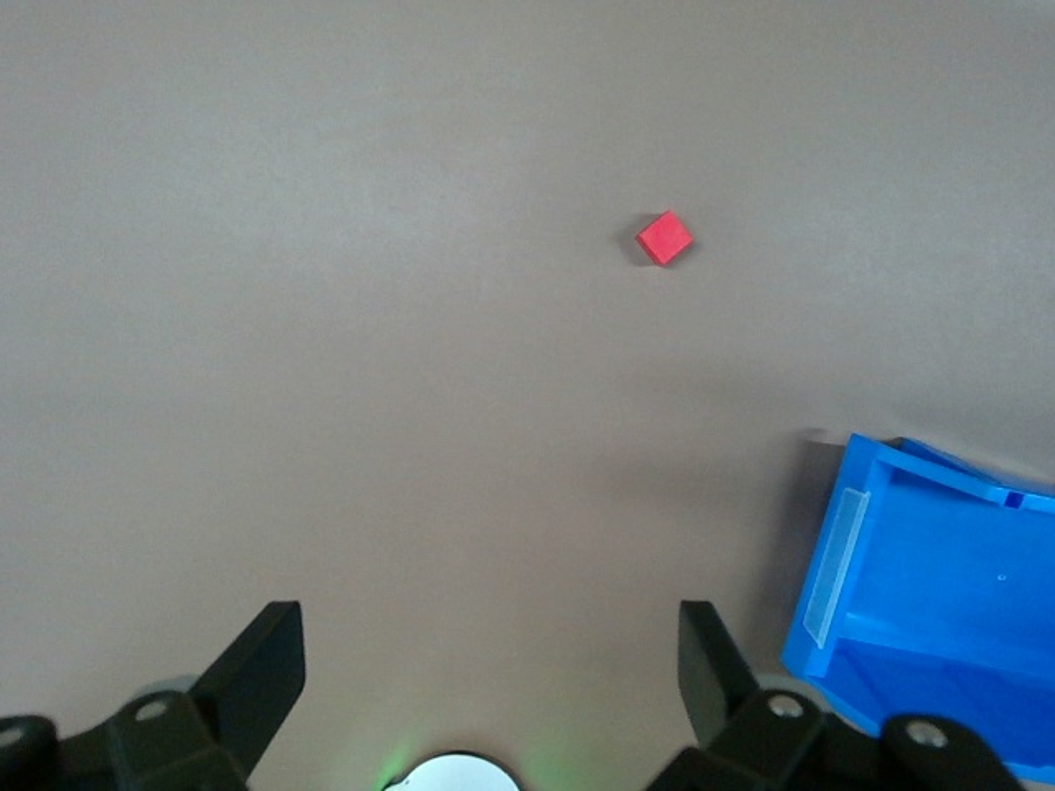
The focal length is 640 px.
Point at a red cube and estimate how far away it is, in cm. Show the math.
Position in the image: (665, 238)
Endpoints: (648, 253), (681, 223)
Apparent size = √((681 − 648)² + (253 − 223)²) = 45 px
Actual size ≈ 3.9 cm
Depth = focal length × actual size / apparent size = 640 × 3.9 / 45 = 55.5 cm
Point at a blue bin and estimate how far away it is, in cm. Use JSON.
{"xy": [925, 617], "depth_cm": 64.3}
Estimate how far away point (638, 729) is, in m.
0.672
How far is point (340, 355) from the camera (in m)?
0.618
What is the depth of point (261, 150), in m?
0.589
